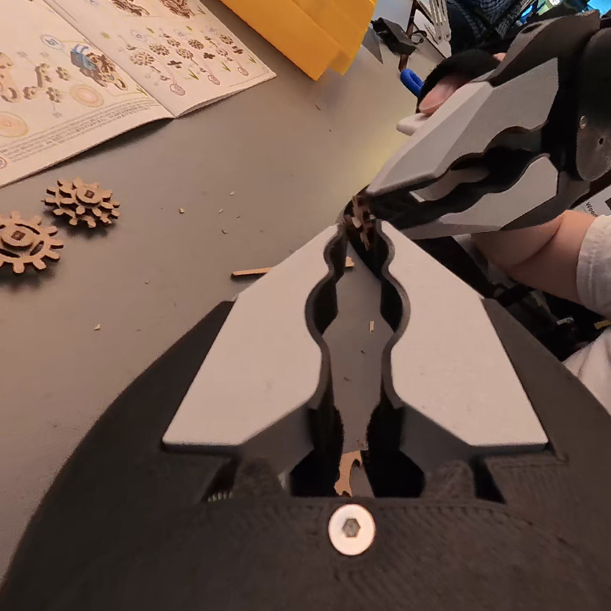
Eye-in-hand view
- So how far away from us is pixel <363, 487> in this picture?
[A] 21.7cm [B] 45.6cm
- [A] 21.7cm
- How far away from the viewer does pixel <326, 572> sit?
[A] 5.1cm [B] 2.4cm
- [A] 5.1cm
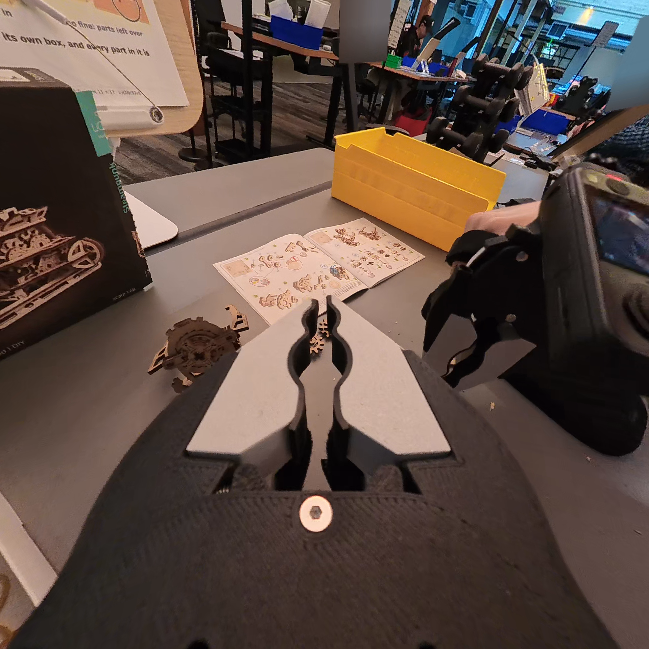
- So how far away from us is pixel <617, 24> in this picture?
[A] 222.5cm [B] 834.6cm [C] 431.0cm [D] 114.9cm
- [C] 431.0cm
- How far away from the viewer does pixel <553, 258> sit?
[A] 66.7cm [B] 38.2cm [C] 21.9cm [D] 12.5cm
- [D] 12.5cm
